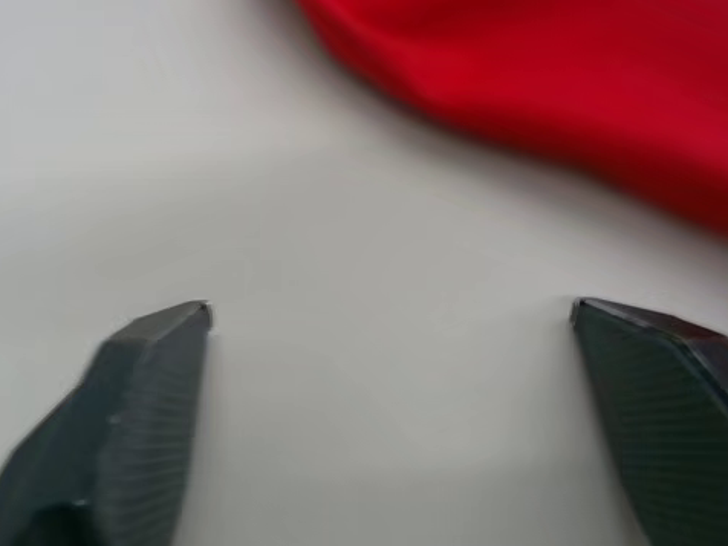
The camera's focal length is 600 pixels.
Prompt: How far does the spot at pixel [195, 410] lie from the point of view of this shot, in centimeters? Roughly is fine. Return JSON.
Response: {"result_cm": 9}

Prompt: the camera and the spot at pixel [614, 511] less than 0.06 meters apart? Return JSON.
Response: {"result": false}

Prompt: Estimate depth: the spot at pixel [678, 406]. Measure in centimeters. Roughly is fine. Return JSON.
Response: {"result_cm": 7}

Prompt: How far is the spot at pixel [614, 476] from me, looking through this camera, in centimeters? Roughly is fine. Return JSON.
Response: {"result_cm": 9}

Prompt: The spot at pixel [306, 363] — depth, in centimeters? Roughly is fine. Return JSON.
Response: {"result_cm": 11}

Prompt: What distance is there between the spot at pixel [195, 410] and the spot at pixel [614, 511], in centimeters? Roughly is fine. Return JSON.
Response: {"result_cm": 6}

